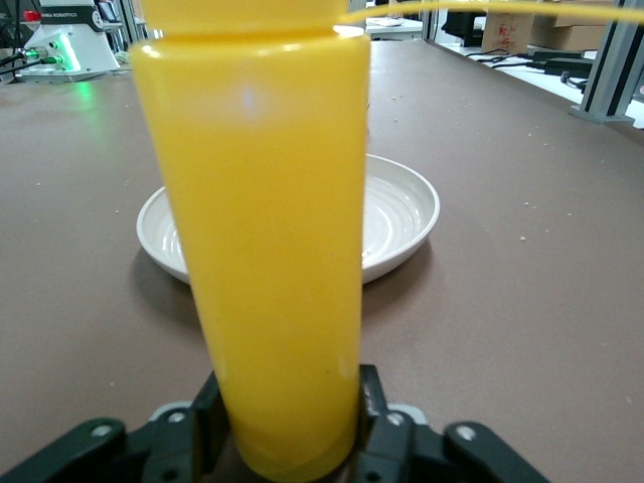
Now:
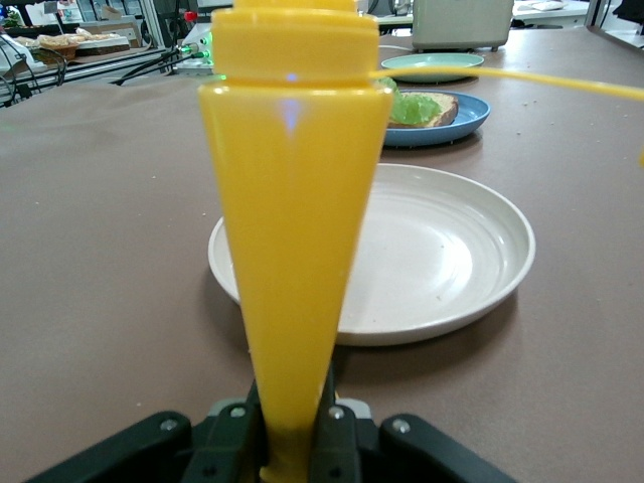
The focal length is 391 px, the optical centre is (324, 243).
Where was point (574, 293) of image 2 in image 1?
[469, 229]
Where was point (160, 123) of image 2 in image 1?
[23, 131]
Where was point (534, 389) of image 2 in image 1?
[461, 297]
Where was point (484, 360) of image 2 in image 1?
[419, 285]
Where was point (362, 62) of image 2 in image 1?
moved
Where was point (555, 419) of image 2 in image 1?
[480, 312]
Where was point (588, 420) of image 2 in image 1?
[501, 308]
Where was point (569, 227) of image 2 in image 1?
[452, 185]
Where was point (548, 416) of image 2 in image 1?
[475, 312]
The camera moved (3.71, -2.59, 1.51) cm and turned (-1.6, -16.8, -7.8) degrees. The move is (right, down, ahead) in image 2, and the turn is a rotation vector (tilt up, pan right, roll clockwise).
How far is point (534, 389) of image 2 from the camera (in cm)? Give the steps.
Match in image 1: (461, 297)
Lens distortion: small
Corrected for the turn = (461, 297) rotated by (1.6, 16.8, 7.8) degrees = (598, 323)
Shift in y = 323 − 389 = -66 px
Pixels from centre = 323 − 243 = 80 px
Depth = (focal length × move down − pixels from centre × move ahead) / shift = (391 × (-2.59) − 80 × 1.51) / (-66) = (-1012.69 − 120.8) / (-66) = -1133.49 / (-66) = 17.2 cm
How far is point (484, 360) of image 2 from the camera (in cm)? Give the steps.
Match in image 1: (419, 285)
Lens distortion: small
Corrected for the turn = (419, 285) rotated by (1.6, 16.8, 7.8) degrees = (546, 301)
Shift in x = 546 − 484 = 62 px
Pixels from centre = 546 − 324 = 222 px
Depth = (focal length × move right − pixels from centre × move ahead) / shift = (391 × 3.71 − 222 × 1.51) / 62 = (1450.61 − 335.22) / 62 = 1115.39 / 62 = 18.0 cm
